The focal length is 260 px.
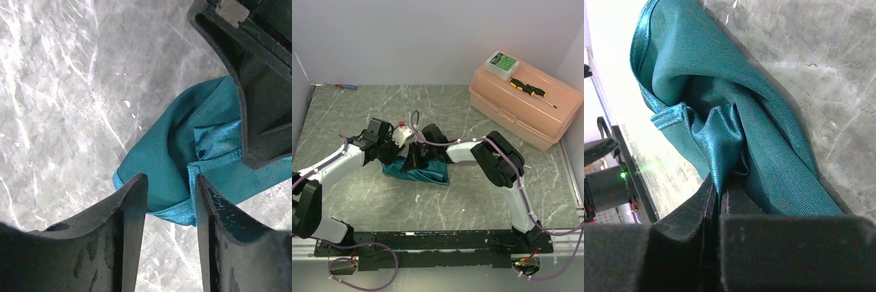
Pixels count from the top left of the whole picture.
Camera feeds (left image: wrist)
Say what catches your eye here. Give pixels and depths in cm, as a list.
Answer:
- napkin (185, 151): 19.6 cm

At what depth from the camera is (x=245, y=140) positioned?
16.1 centimetres

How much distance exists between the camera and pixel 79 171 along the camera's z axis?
0.24m

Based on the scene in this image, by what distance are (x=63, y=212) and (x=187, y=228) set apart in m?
0.12

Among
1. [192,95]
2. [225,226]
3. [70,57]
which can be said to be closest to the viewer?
[225,226]

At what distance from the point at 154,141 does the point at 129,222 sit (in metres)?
0.09

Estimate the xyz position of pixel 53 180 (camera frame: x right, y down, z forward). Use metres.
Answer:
(-0.082, 0.031, 0.250)

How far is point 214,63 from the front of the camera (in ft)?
0.61

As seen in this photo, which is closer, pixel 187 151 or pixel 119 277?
pixel 119 277

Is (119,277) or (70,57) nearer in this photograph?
(119,277)

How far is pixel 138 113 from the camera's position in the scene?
0.692ft

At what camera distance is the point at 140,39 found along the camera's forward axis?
0.20 m

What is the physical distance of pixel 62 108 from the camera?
22.9 centimetres

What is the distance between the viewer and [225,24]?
0.10 metres

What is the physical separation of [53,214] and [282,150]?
21.0 cm

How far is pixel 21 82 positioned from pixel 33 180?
87 mm

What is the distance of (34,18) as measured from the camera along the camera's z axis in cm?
21.5

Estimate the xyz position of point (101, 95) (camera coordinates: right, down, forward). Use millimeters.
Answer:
(-35, -40, 216)
